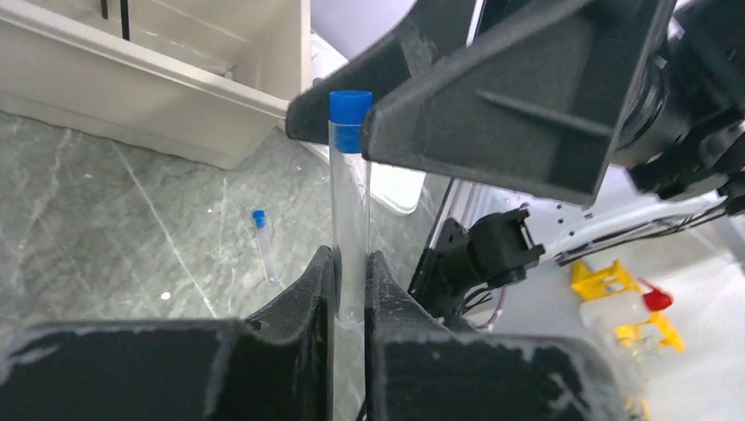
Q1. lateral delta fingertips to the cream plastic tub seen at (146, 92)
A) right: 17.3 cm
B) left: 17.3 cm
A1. B) left: 17.3 cm

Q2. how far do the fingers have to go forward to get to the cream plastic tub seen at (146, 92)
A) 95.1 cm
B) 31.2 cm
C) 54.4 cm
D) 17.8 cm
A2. D) 17.8 cm

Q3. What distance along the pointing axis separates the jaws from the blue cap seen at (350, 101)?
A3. 0.9 cm

